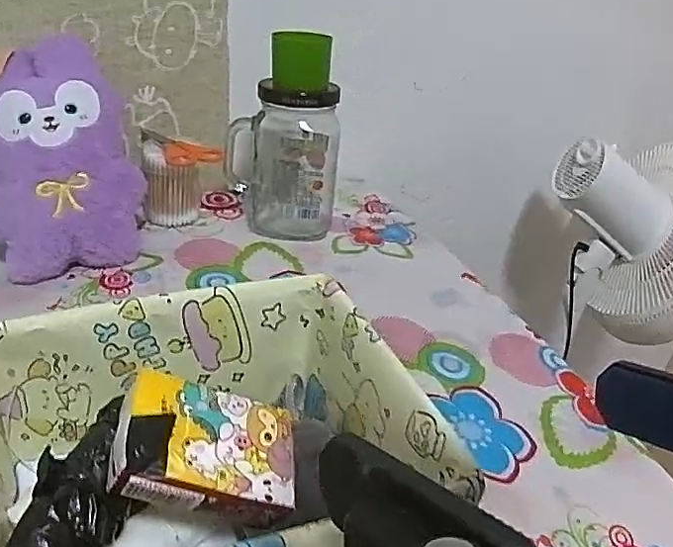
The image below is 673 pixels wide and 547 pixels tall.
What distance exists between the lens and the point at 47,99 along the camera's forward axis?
45.4 cm

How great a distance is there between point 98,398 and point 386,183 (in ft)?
1.746

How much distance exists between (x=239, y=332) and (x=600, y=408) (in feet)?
0.635

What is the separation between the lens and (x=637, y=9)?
31.56 inches

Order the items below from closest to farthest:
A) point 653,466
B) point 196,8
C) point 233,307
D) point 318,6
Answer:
point 233,307
point 653,466
point 196,8
point 318,6

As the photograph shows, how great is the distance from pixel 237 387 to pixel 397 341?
0.159 meters

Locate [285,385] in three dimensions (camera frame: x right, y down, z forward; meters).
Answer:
(-0.028, 0.061, 0.330)

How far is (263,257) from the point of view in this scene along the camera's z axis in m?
0.530

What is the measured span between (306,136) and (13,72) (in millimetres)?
261

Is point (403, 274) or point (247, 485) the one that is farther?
point (403, 274)

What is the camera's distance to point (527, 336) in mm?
475

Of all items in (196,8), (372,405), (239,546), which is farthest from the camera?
(196,8)

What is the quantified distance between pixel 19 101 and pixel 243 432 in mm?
370

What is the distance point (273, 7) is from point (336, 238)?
250mm

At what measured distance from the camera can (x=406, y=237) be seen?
597 millimetres

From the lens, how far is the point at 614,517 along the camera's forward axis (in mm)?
320

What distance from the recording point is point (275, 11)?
590 millimetres

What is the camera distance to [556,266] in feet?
3.215

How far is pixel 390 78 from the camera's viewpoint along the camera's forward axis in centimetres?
68.6

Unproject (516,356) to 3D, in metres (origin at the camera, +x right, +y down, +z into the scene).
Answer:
(0.138, 0.058, 0.447)

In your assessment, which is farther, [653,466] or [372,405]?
[653,466]

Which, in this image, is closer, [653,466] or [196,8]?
[653,466]

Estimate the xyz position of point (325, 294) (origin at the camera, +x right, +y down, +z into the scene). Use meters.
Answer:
(-0.006, 0.011, 0.313)
